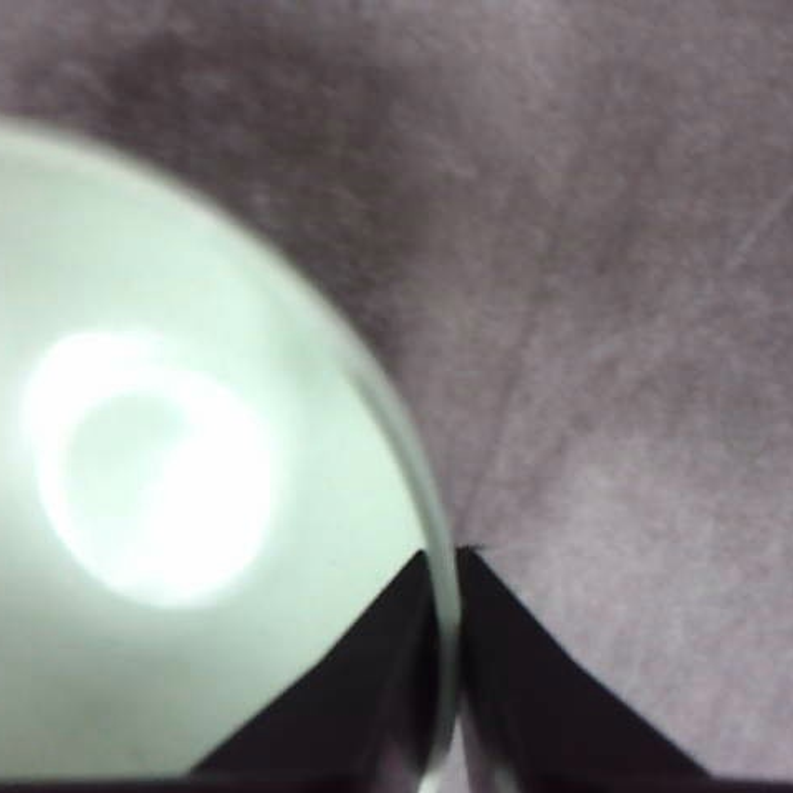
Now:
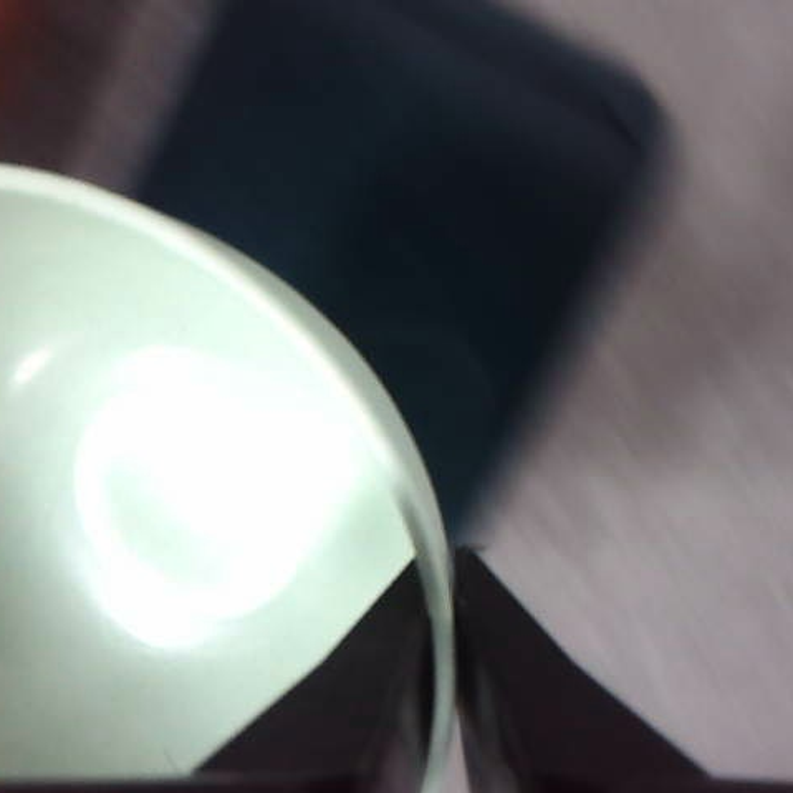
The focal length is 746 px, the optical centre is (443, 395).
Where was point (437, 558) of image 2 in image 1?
moved
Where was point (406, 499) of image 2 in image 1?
moved
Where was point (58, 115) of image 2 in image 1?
out of view
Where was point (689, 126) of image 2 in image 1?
out of view
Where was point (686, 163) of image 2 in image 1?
out of view
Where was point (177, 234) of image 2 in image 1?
moved
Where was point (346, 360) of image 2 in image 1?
moved
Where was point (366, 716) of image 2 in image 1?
on the gripper
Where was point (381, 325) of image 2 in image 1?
out of view
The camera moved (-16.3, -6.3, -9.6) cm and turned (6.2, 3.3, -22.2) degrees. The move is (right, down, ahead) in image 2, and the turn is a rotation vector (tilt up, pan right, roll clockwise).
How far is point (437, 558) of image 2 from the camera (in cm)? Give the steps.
Same point in image 1: it moved, so can't triangulate
Estimated depth ≈ 10.9 cm
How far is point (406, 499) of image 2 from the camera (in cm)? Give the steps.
Same point in image 1: it moved, so can't triangulate
Estimated depth ≈ 10.6 cm
